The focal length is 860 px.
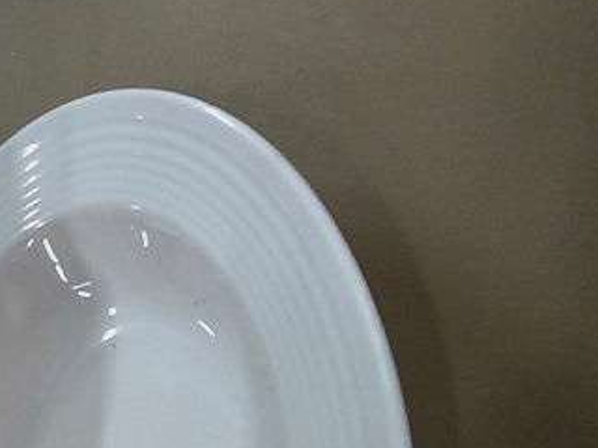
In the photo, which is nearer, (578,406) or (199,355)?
(578,406)

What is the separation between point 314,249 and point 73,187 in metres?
0.09

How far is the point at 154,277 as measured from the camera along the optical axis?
22.2 centimetres

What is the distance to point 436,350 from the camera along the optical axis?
18.6 centimetres

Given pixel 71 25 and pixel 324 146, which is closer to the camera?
pixel 324 146

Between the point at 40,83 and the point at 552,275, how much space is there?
0.701 feet

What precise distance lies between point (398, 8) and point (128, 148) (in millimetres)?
74

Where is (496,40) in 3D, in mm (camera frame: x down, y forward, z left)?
(-39, 195, -42)

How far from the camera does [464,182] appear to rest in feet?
0.63

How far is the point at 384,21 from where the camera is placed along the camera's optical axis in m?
0.22

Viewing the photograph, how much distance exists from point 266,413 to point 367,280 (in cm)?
3.9

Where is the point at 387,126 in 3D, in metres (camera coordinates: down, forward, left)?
(-0.023, 0.208, -0.020)

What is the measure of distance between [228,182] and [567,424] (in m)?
0.08

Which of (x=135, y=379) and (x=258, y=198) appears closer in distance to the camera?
(x=258, y=198)

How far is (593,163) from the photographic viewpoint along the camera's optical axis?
0.17 meters

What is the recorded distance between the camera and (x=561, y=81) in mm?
183

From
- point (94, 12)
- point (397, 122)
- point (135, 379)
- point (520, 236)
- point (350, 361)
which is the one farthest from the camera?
point (94, 12)

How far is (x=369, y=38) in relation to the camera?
218 mm

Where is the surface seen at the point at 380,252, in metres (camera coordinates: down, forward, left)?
(0.007, 0.201, -0.018)

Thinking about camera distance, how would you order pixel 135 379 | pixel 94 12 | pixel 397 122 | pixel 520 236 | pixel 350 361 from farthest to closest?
pixel 94 12 → pixel 135 379 → pixel 397 122 → pixel 520 236 → pixel 350 361

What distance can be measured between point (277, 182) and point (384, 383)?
49 millimetres

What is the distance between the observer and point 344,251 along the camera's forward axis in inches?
6.49

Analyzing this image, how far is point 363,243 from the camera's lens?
0.20m
